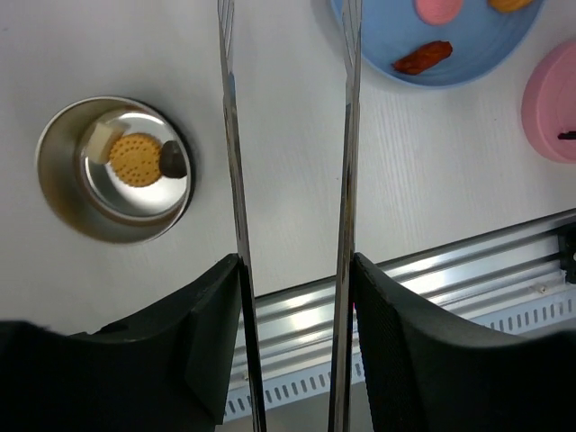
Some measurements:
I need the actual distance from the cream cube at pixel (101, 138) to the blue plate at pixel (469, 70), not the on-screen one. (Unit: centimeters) 33.7 cm
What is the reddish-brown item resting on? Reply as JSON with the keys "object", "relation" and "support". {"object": "reddish-brown item", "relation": "on", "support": "blue plate"}
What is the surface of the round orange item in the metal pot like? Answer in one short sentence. It has a bumpy, dimpled texture all over.
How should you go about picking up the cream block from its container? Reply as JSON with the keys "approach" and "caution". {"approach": "come down from above and close your jaws gently on two opposite sides", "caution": "avoid hitting the container's rim or the items beside the block"}
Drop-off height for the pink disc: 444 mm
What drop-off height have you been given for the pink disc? 444 mm
